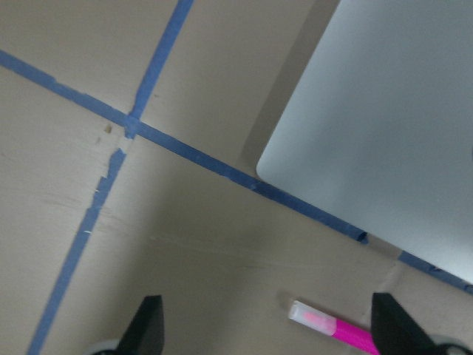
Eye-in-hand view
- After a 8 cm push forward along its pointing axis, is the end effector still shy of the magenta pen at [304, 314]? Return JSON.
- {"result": true}
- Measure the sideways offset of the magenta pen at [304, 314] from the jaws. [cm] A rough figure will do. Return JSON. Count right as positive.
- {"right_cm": 4}
